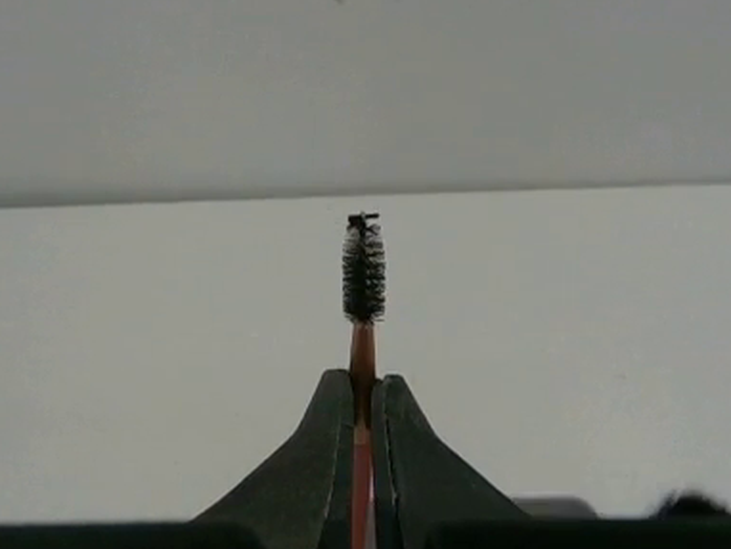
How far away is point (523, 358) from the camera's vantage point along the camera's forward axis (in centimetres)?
37.8

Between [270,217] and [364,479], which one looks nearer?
[364,479]

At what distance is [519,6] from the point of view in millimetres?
387

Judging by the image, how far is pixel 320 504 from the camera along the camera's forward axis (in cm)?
8.4

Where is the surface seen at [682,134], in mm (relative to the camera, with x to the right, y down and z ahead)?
(181, -80, 426)

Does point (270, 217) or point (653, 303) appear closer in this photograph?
point (653, 303)

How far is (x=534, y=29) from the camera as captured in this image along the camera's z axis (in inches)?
15.54

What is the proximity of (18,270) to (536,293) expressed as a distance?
0.328 metres

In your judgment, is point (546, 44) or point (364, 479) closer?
point (364, 479)

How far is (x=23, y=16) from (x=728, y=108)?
400mm

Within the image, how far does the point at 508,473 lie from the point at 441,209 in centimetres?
18.3

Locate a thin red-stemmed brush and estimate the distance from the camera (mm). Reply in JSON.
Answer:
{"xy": [364, 276], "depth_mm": 128}

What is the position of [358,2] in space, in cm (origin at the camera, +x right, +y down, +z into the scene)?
(-0.3, -14.3, 39.8)

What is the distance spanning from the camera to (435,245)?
44.4 cm

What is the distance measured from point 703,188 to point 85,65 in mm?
374

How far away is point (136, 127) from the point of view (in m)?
0.479

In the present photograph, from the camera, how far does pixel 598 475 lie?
329mm

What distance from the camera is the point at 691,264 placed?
1.320 feet
